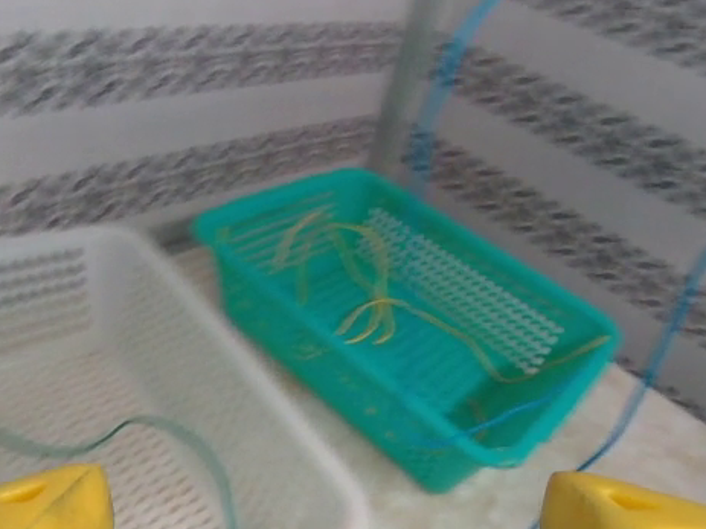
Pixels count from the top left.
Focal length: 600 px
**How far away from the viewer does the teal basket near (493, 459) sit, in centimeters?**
about 40.5 centimeters

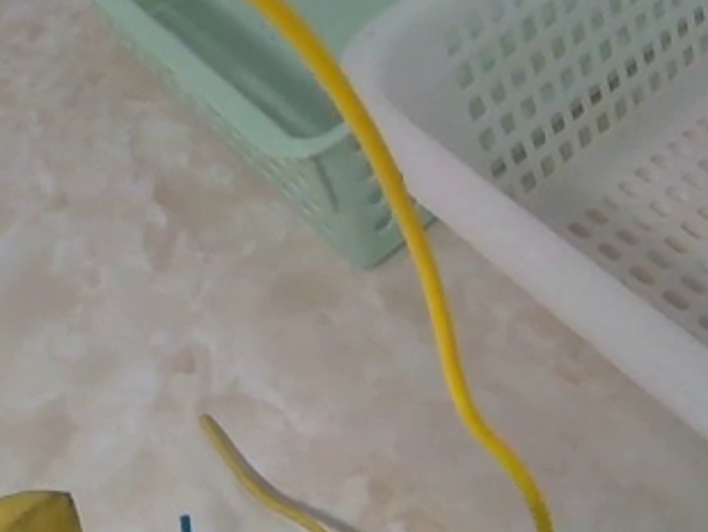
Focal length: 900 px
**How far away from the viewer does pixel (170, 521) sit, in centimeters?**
about 31.8 centimeters

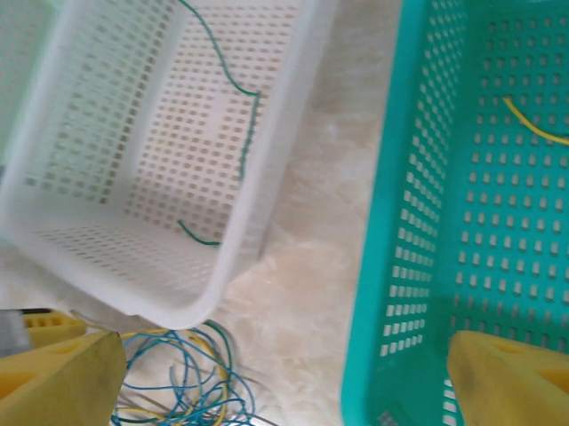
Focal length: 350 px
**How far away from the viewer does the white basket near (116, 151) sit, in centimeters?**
about 38.1 centimeters

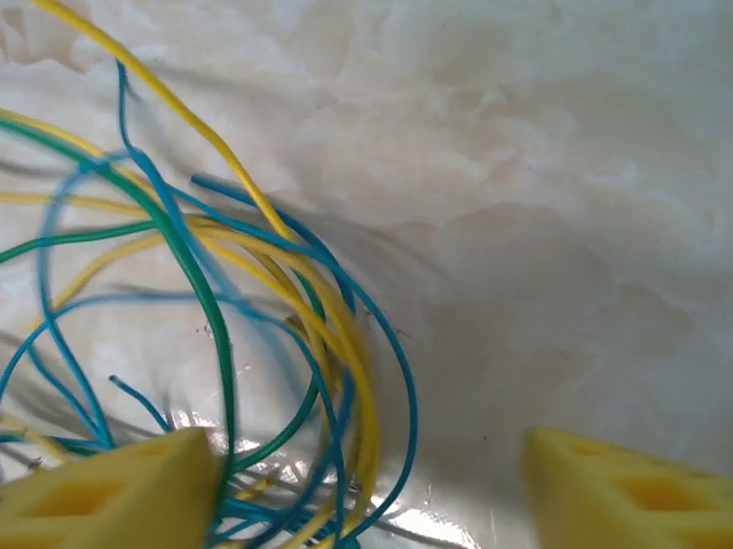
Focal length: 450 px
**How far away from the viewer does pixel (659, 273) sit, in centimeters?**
about 11.4 centimeters

